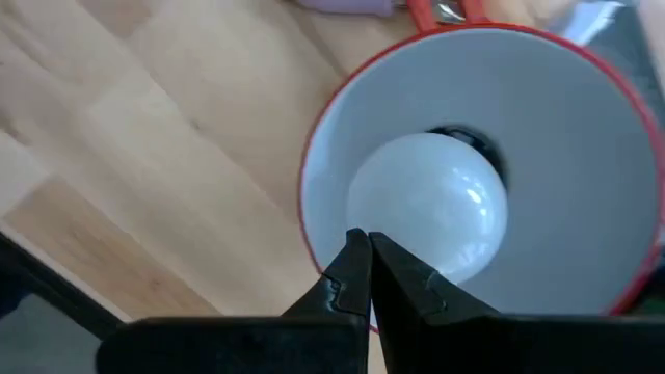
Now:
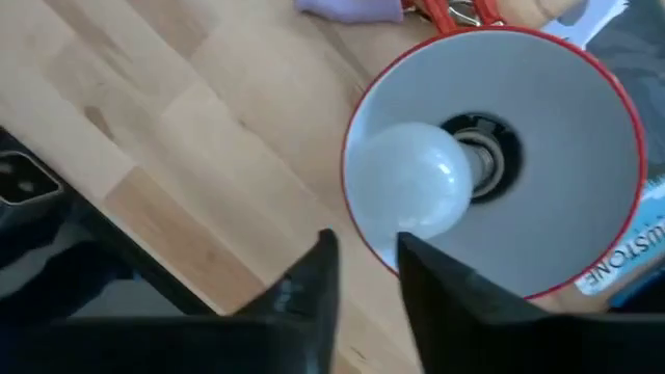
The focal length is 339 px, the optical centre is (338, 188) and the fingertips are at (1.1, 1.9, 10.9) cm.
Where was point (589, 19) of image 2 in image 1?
[576, 30]
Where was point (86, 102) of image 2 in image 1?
out of view
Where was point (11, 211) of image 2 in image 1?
out of view
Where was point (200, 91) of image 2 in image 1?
[138, 84]
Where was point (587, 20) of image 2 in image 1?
[574, 31]
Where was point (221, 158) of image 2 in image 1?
[167, 166]
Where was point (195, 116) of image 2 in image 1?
[133, 115]
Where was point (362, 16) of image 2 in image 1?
[344, 7]
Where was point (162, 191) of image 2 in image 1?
[90, 207]
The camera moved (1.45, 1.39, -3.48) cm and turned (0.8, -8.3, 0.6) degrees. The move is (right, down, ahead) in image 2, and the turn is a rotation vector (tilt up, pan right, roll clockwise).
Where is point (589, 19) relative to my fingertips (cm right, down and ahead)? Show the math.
Same point in image 1: (576, 30)
Lens distortion: small
Corrected for the turn = (576, 30) rotated by (-0.8, 8.3, -0.6) degrees = (654, 13)
Disparity in x = 654 - 589 = 65 px
Pixels from centre = 654 - 338 = 316 px
Depth = (focal length × move right - pixels from centre × move ahead) / disparity = (339 × 1.45 - 316 × (-3.48)) / 65 = (491.55 - (-1099.68)) / 65 = 1591.23 / 65 = 24.5 cm
Right of the camera ≈ 18.3 cm
Down from the camera ≈ -12.4 cm
From the fingertips = (right, down, depth) - fingertips = (18.3, -12.4, 24.5) - (1.1, 1.9, 10.9) = (17.2, -14.3, 13.6) cm
If I closed now, would that point be between the fingertips? no
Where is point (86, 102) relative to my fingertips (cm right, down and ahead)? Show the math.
Same point in image 1: out of view, so can't triangulate
Estimated depth ≈ 25.8 cm
Right of the camera ≈ -19.4 cm
Down from the camera ≈ -6.7 cm
From the fingertips = (right, down, depth) - fingertips = (-19.4, -6.7, 25.8) - (1.1, 1.9, 10.9) = (-20.5, -8.6, 14.9) cm
If I closed now, would that point be between the fingertips? no
